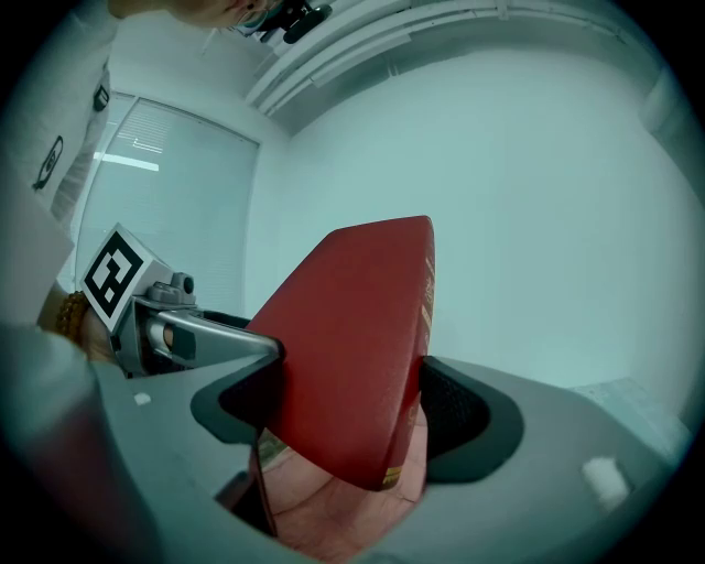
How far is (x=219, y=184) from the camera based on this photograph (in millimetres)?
822

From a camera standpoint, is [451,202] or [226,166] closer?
[451,202]

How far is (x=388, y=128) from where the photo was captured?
0.742 metres

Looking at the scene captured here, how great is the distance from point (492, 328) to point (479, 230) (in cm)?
38.5

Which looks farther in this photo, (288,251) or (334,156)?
(288,251)

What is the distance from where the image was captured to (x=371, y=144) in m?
0.800

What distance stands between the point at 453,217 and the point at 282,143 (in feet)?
4.684

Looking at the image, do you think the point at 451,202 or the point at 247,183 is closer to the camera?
the point at 451,202

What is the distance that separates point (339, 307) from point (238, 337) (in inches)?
2.62

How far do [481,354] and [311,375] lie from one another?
29.30 inches

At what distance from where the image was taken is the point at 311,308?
12.1 cm

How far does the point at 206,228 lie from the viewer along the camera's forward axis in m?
0.804

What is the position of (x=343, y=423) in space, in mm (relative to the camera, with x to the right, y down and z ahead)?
(-5, 66, 62)

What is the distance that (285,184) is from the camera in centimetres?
121.6

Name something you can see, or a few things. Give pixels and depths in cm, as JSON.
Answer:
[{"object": "book", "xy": [354, 354], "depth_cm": 9.1}]

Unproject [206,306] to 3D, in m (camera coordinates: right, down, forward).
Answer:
(-0.909, 0.180, 0.830)

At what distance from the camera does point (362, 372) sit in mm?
81

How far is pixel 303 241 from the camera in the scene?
42.72 inches
